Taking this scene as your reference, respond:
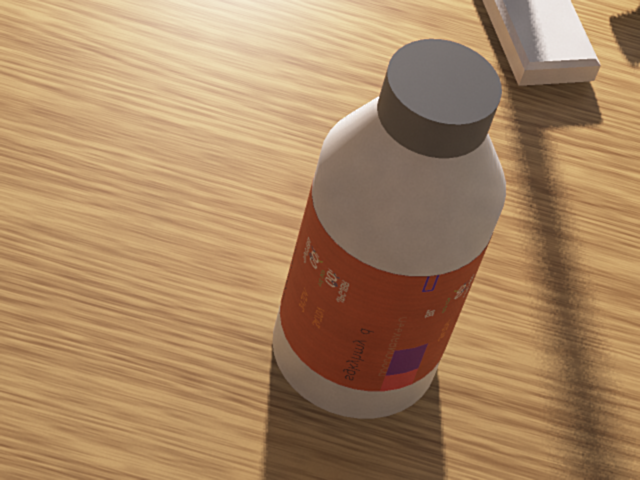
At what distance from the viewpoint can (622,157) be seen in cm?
58.7

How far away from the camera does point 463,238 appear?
0.438 m

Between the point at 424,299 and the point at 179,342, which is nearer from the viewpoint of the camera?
the point at 424,299

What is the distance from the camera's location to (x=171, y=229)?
1.742 feet

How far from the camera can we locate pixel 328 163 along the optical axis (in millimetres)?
443

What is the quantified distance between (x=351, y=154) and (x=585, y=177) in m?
0.164

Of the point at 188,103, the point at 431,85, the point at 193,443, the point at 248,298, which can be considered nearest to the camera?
the point at 431,85

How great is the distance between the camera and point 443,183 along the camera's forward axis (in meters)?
0.428

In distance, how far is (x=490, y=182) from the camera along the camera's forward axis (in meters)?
0.440

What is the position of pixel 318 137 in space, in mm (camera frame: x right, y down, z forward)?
(-1, -35, 567)

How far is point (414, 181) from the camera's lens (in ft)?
1.402

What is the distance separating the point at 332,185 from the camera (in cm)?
44.0

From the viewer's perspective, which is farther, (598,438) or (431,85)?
(598,438)

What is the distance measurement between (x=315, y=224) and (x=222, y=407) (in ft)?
0.237

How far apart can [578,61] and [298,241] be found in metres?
0.172

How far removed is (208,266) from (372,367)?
2.93 inches

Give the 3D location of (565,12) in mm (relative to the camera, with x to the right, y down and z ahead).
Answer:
(91, -84, 611)
